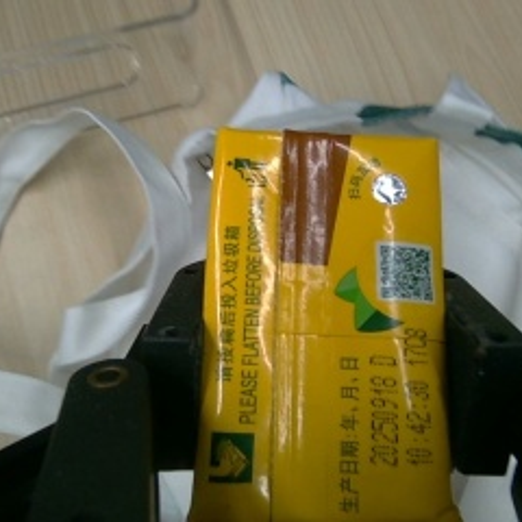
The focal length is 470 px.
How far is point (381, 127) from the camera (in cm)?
22.5
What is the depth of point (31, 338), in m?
0.247
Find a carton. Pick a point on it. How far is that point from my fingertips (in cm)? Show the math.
Where the fingertips would meet: at (304, 297), depth ≈ 11.2 cm
Carton: at (325, 327), depth ≈ 8.0 cm
Ahead = object depth − fingertip depth = 8.0 − 11.2 = -3.2 cm
Right of the fingertips ≈ 0.1 cm
Down from the fingertips ≈ 0.3 cm
Distance = √(ahead² + right² + down²) = √((-3.2)² + 0.1² + 0.3²) = 3.2 cm
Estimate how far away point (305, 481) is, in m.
0.074
